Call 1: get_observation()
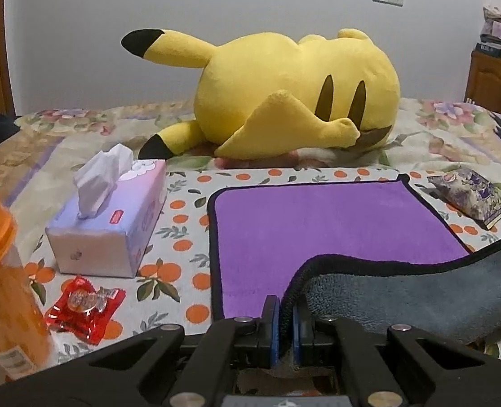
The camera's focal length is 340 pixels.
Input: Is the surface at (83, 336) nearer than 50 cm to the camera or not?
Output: Yep.
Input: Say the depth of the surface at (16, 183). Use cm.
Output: 47.5 cm.
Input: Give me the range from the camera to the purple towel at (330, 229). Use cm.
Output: 37.3 cm.
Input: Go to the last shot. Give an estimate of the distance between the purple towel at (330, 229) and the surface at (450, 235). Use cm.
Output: 15.7 cm.
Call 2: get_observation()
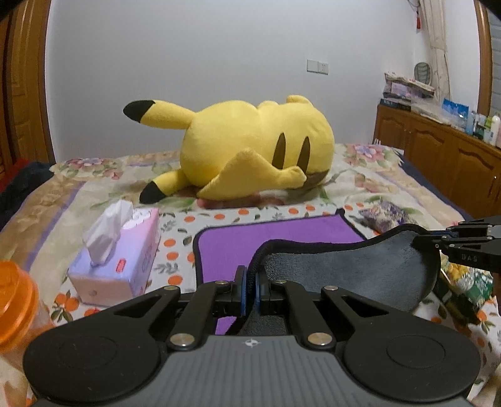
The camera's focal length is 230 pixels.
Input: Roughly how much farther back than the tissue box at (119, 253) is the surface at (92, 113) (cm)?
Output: 96.2 cm.
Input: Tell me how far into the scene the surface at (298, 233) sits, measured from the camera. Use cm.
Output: 40.2 cm.
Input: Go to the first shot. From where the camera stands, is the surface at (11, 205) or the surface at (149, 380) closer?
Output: The surface at (149, 380).
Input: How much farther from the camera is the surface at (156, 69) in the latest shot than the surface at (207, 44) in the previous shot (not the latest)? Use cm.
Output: 63.7 cm.
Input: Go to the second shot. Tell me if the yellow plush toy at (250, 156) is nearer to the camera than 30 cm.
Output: Nope.
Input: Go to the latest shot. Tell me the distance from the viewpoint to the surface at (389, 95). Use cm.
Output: 145.1 cm.
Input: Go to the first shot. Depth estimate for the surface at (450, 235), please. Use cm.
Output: 36.1 cm.
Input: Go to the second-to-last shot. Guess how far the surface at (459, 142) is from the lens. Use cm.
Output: 72.3 cm.
